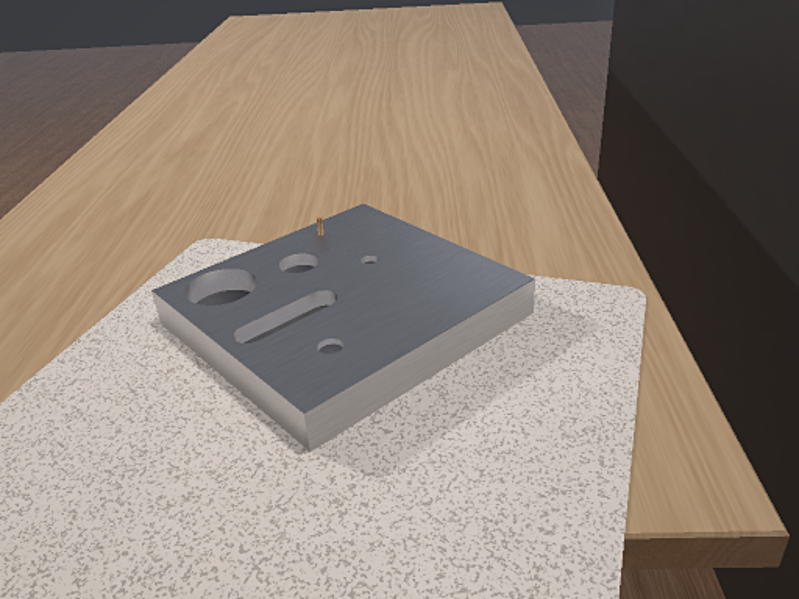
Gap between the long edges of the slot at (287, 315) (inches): 1 inch
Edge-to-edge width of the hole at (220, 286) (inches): 2 inches
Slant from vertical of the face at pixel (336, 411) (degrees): 0°
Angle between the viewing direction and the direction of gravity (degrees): 58°
